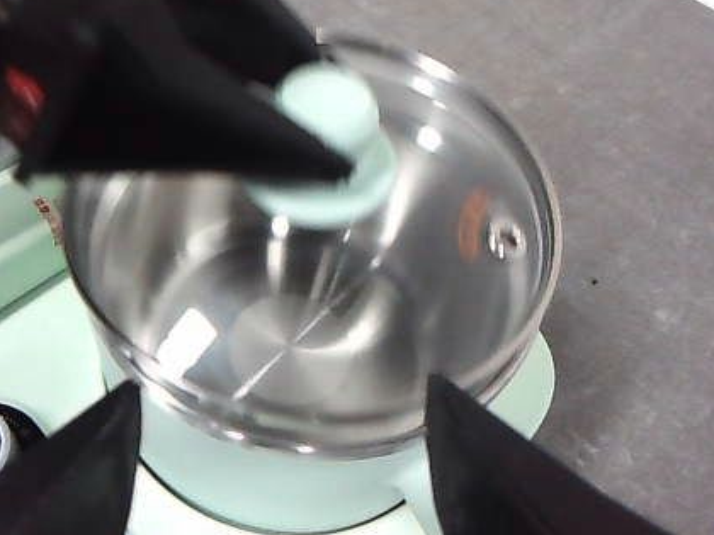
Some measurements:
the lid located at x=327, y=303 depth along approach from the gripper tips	0.14 meters.
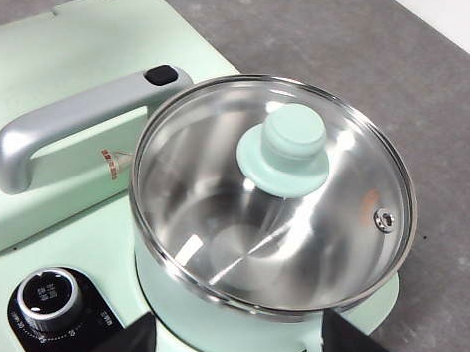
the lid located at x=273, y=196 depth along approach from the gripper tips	0.12 meters.
